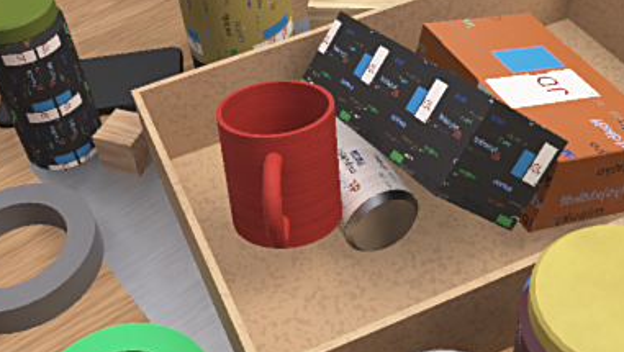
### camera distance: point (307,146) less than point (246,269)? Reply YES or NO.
YES.

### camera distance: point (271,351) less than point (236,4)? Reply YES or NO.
YES.

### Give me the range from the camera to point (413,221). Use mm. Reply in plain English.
Depth: 559mm.

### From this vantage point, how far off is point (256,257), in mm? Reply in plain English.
The depth is 575mm.

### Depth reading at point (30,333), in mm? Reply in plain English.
Approximately 552mm.

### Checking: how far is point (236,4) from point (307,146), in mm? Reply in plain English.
roughly 189mm

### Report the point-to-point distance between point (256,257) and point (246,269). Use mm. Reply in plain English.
That's roughly 11mm.

